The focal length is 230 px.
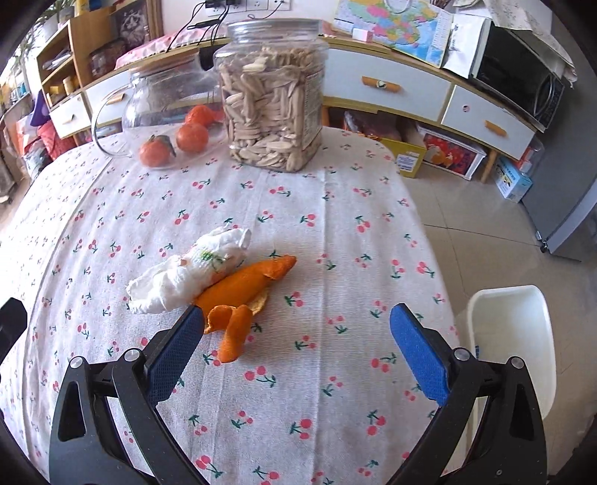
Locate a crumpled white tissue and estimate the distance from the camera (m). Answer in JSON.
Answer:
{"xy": [187, 276], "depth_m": 0.123}

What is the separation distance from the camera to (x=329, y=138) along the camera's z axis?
0.260 meters

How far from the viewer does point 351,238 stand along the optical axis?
0.591ft

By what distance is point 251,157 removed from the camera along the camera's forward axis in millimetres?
218

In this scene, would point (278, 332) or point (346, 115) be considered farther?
point (346, 115)

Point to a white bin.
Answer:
(511,343)

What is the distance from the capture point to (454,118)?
1.880ft

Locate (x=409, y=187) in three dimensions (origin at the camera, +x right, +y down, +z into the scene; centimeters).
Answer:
(37.2, -19.0, 69.8)

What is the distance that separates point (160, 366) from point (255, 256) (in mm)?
111

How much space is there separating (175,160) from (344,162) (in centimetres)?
18.9

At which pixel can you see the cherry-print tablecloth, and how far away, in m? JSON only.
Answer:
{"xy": [336, 373], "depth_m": 0.123}

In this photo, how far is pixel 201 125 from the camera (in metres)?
0.223

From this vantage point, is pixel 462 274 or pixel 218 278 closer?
pixel 218 278

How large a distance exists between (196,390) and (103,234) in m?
0.179

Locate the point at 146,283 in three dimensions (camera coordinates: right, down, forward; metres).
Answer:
(-0.095, 0.025, 0.119)

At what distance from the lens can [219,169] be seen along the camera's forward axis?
0.220 meters

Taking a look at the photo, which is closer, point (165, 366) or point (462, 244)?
point (165, 366)

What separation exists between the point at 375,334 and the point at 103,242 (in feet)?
0.828

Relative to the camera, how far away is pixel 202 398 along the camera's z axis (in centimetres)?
10.9

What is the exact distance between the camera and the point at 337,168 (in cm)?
22.7
